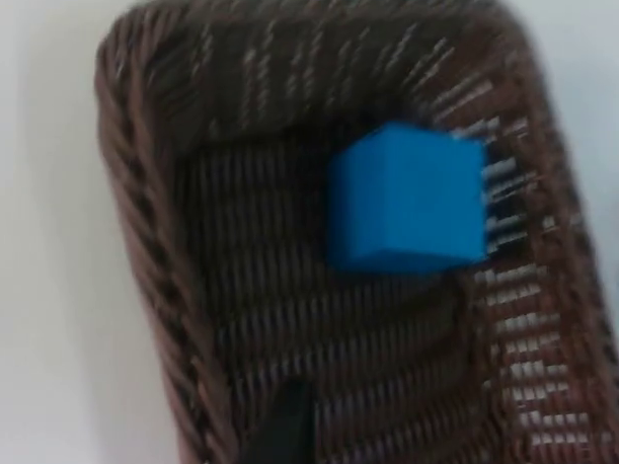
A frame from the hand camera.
The depth at the basket at column 144, row 237 is 20.0 centimeters.
From where the picture was taken, the large blue block at column 406, row 199 is about 24.2 centimeters away.
Relative to the camera, the spot at pixel column 500, row 370 sits at a depth of 30.5 centimeters.
From the camera's viewpoint, the closer of the spot at pixel column 234, row 47 and the spot at pixel column 110, row 68 is the spot at pixel column 110, row 68.
